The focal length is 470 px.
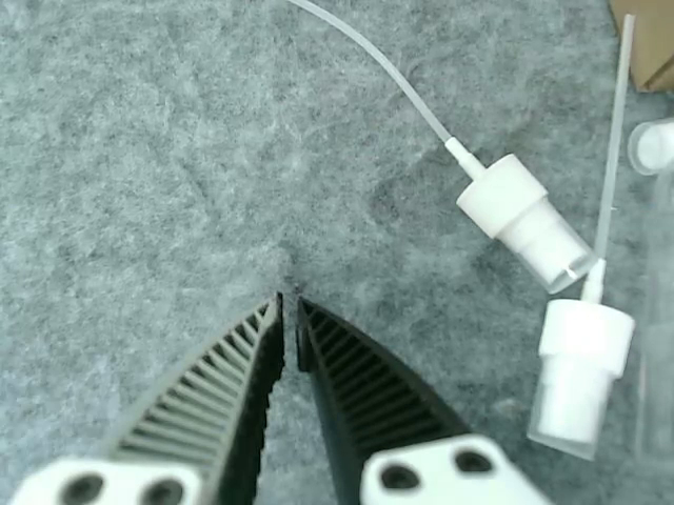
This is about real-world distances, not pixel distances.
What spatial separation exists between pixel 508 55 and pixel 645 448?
0.132 metres

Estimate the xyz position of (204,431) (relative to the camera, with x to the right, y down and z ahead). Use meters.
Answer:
(-0.024, 0.032, 0.088)

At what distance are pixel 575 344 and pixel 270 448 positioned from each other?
0.090 meters

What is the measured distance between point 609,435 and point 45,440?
0.166 meters

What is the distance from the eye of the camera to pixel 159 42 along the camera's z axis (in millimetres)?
172

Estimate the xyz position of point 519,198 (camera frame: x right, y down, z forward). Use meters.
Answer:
(0.052, -0.016, 0.135)

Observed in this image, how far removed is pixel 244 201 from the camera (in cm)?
15.7

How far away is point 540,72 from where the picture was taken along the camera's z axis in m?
0.164

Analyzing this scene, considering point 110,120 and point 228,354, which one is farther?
point 110,120

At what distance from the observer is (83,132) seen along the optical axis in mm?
165

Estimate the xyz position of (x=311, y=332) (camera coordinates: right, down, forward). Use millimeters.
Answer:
(-6, 19, 120)

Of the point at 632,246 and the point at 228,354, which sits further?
the point at 632,246

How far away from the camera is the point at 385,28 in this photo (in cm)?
17.1

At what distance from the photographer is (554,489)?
0.437 feet

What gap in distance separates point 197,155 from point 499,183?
98 mm

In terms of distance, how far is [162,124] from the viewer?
0.541 feet

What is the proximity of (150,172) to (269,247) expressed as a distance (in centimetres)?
4.9

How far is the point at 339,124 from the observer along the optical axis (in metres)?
0.162

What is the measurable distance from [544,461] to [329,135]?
0.120 meters

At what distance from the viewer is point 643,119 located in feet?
0.523

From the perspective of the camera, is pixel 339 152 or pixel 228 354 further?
pixel 339 152
